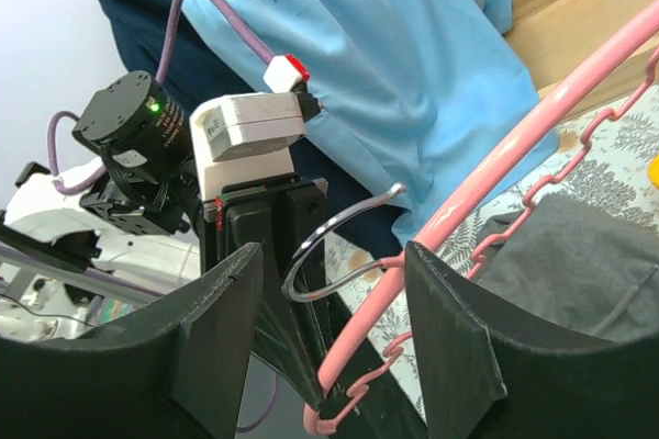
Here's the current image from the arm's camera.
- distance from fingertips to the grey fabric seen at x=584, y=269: 11.3 inches
